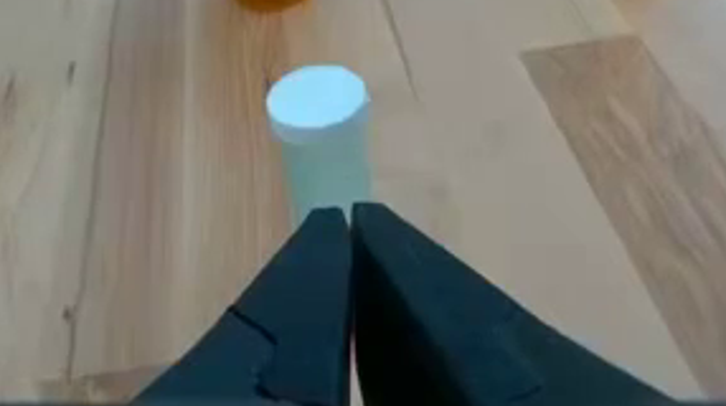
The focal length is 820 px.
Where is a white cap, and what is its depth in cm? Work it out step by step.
Location: (318, 97)
Endpoints: (267, 105), (366, 105)
Size in the image = 366 - 267 = 99 px
Real size: about 2.6 cm
Distance from the camera = focal length * real size / size in the image = 820 * 2.6 / 99 = 21.5 cm
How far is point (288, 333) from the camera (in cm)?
6.9
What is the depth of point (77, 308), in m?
0.255
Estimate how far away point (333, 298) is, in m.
0.077
